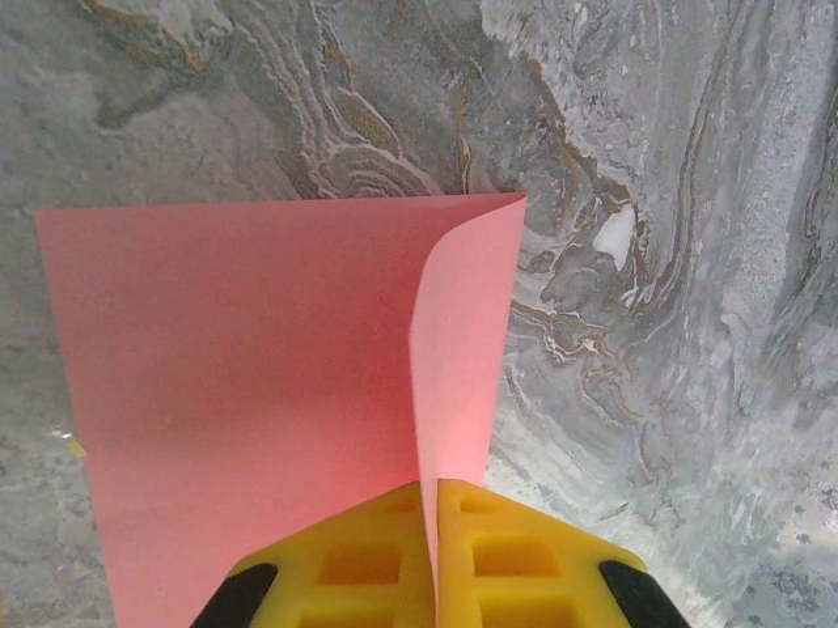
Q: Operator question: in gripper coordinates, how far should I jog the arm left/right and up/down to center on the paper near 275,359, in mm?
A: Move 29 millimetres to the left and 23 millimetres up.
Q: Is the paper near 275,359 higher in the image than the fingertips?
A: Yes.
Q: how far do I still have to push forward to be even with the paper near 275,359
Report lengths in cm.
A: I'd say 1.4 centimetres.
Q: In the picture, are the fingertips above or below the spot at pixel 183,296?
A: In the picture, the fingertips are below the spot at pixel 183,296.
